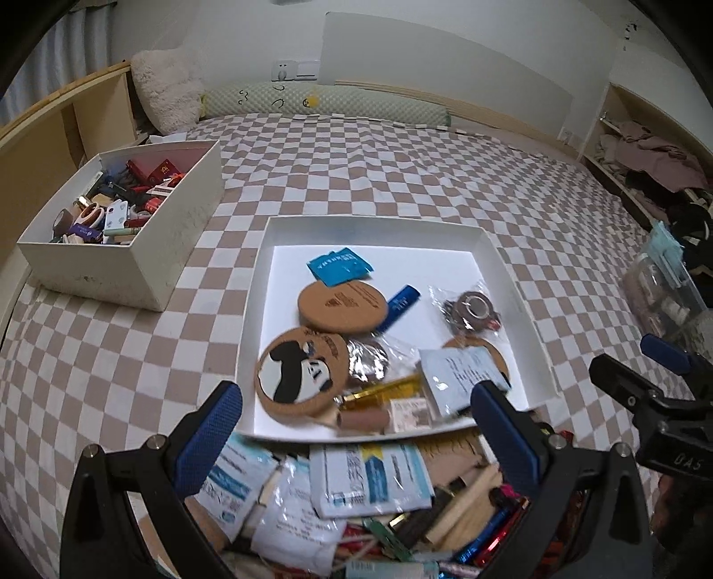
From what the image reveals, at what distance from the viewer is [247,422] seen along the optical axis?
0.700ft

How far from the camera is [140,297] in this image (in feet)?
0.85

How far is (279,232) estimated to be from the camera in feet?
1.17

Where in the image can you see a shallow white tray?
(517,285)

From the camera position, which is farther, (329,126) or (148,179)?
(329,126)

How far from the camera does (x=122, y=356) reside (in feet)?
0.77

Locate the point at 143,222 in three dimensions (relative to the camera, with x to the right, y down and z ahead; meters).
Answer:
(-0.285, -0.112, 0.277)

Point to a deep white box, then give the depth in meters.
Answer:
(178,249), 0.302 meters

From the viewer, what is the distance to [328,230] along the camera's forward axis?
1.189 ft

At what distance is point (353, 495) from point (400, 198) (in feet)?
1.50

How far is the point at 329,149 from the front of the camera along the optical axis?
582 mm

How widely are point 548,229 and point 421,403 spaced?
540mm

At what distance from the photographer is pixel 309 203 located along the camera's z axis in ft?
1.43

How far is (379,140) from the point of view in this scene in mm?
639

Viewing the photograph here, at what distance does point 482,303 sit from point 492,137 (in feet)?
2.89

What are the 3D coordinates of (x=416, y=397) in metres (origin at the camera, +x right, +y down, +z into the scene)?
(0.058, 0.085, 0.239)

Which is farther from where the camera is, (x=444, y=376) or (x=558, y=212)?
(x=558, y=212)

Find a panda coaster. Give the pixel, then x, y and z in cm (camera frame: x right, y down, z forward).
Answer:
(301, 372), at (-4.8, 6.1, 24.1)

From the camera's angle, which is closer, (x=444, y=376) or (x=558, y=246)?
(x=444, y=376)

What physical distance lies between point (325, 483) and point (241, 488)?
7.4 cm

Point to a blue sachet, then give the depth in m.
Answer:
(339,264), 0.341 m
